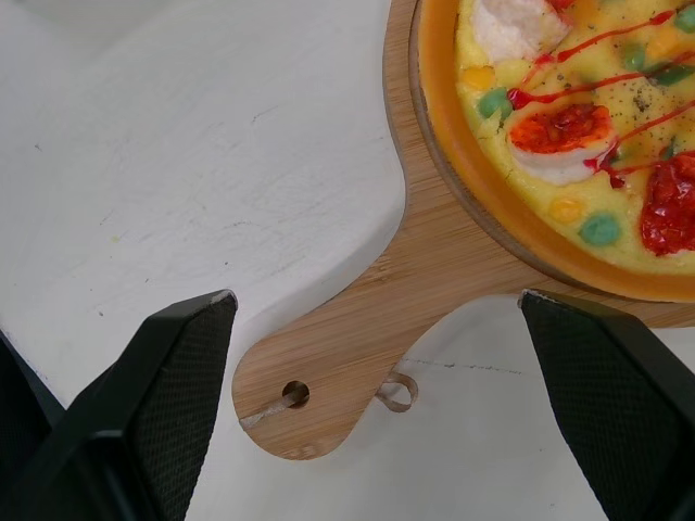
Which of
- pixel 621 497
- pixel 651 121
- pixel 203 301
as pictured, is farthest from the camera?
pixel 651 121

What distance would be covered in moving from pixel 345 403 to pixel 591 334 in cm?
9.4

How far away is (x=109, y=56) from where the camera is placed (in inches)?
6.72

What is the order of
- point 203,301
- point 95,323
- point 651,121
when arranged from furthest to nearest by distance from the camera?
point 95,323, point 651,121, point 203,301

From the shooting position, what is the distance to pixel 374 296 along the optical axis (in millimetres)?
154

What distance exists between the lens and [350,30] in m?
0.17

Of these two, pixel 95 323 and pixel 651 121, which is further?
pixel 95 323

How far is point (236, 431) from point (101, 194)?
0.11 meters

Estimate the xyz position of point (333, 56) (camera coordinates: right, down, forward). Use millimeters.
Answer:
(-6, -82, 170)

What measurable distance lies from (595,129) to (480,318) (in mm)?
75

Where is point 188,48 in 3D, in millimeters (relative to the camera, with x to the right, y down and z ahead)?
(-65, -86, 171)

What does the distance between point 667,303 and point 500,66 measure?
0.341 feet

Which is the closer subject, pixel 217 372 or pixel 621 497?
pixel 621 497

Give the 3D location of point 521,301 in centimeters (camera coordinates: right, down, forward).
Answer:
(4.4, 1.0, 10.7)

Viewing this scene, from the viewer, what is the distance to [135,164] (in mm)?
168

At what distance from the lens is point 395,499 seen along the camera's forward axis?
15.7cm

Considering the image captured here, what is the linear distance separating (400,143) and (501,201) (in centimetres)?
4.4

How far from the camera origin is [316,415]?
0.491 ft

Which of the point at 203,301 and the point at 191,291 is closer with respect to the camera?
the point at 203,301

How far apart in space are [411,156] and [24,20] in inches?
6.53

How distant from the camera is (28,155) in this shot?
0.552 feet

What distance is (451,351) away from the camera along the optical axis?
0.527ft

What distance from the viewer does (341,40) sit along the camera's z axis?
17.1 cm
